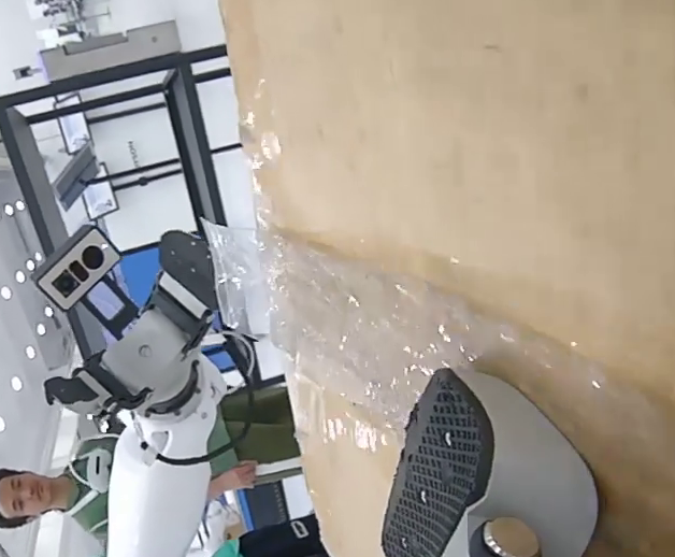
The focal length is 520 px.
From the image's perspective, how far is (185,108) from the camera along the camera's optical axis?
116.9 centimetres

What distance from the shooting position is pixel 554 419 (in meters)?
0.089

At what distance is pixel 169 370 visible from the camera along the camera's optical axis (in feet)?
1.108

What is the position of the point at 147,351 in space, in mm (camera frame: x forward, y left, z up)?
(332, 131, -49)

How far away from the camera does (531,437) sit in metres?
0.083

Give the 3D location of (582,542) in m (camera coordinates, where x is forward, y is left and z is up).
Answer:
(0.078, -0.037, -0.040)

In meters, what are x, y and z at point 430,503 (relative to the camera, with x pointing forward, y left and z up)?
(0.088, -0.016, -0.040)

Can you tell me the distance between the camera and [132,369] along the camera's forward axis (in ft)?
1.067

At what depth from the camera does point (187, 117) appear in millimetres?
1177

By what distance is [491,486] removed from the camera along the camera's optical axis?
0.077 metres

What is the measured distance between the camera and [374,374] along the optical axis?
147 mm

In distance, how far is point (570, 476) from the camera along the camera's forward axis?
0.080m
